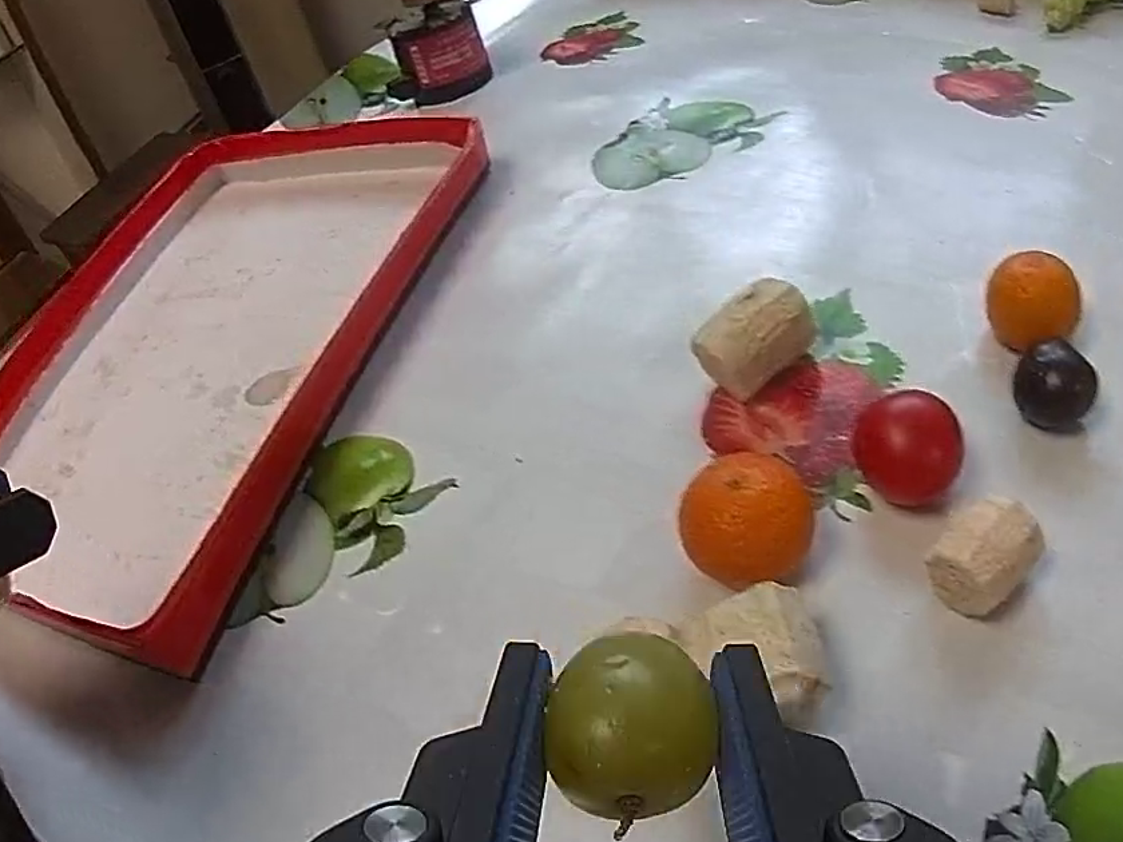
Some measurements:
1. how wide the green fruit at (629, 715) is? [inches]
Best guess: 1.0 inches.
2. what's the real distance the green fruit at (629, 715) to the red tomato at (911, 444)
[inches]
Roughly 5.4 inches in a straight line.
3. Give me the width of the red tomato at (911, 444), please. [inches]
1.3 inches
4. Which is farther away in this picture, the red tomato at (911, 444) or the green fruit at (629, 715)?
The red tomato is further away.
